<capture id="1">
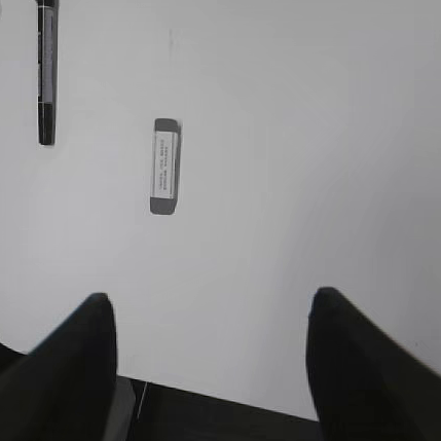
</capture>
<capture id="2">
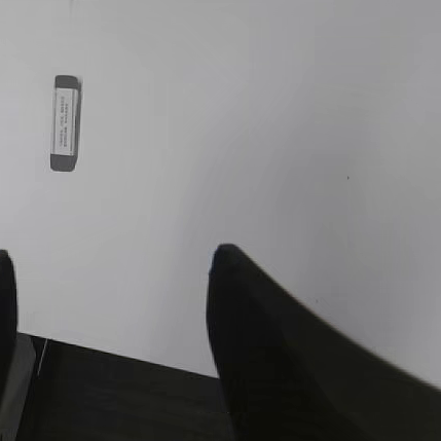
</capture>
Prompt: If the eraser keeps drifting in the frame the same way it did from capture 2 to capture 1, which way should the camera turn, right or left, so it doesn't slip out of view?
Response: Right

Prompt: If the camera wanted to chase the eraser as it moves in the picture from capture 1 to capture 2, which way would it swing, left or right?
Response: Left

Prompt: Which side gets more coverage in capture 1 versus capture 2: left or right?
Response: Left

